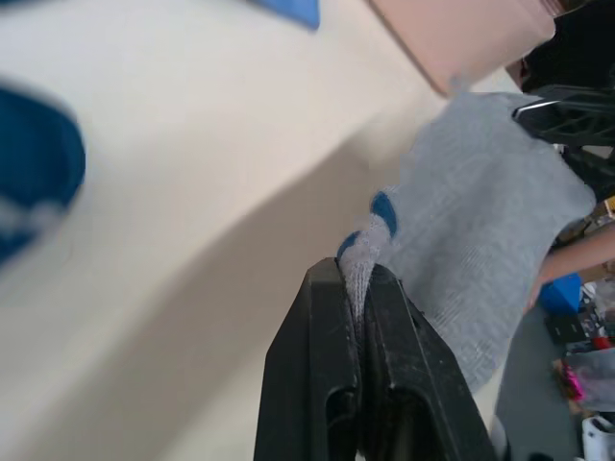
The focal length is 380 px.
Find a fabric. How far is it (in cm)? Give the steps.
Position in the image: (475, 213)
Edge pixels: (392, 186), (538, 272)
Apparent span = sqrt((538 - 392)**2 + (272 - 186)**2) = 169 px
Real span ~ 6.0 cm
Distance from the camera = focal length * real span / apparent span = 380 * 6.0 / 169 = 13.5 cm
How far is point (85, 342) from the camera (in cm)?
11.7
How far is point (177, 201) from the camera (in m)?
0.16
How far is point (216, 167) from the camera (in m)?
0.18
